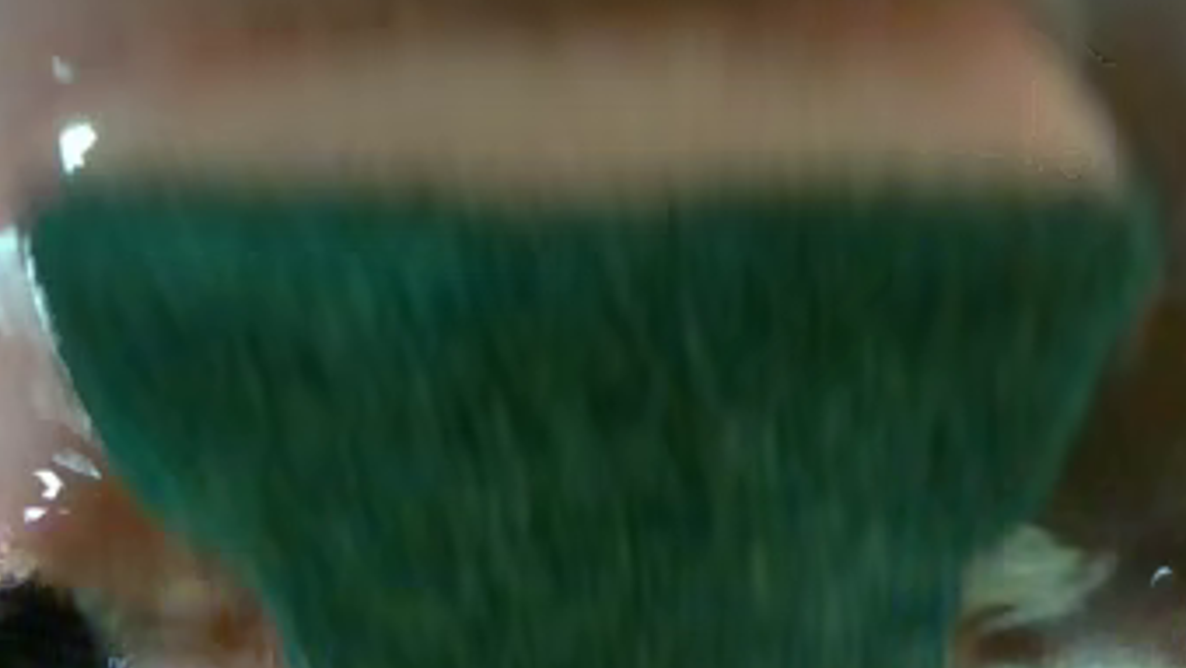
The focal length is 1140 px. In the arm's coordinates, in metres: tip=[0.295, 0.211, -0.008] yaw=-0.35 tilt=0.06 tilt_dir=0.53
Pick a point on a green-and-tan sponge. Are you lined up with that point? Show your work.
Green-and-tan sponge: at (596, 386)
Where the gripper would land: (662, 616)
Error right in the image ≈ -0.004 m
Error up in the image ≈ 0.032 m
Image right, in the arm's axes = (cos(yaw), sin(yaw)) = (cos(-0.35), sin(-0.35)) = (0.939, -0.343)
Image up, in the arm's axes = (-sin(yaw), cos(yaw)) = (0.343, 0.939)
Move = error right × image right + error up × image up = -0.004 × (0.939, -0.343) + 0.032 × (0.343, 0.939) = (0.007, 0.031) m
Target = tip + move = (0.295, 0.211) + (0.007, 0.031) = (0.302, 0.242) m
Distance to move = √(0.007² + 0.031²) = 0.032 m
Lined up (within 0.02 m)? 0.032 ≥ 0.02, so no
